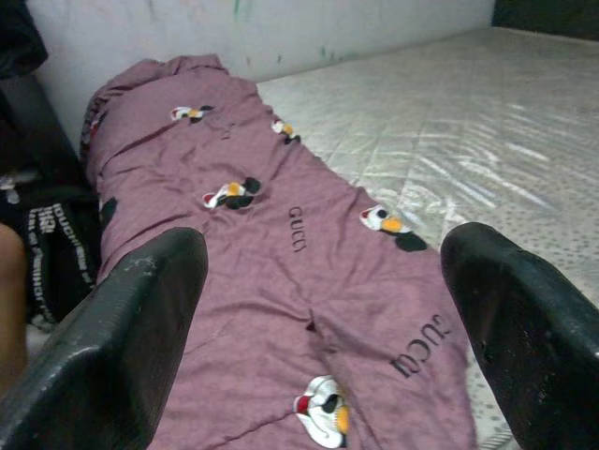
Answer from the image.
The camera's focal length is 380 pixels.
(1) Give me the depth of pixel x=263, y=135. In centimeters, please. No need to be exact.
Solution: 97 cm.
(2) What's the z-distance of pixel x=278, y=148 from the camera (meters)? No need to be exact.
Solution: 0.92 m.
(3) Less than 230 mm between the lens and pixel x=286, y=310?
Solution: No.
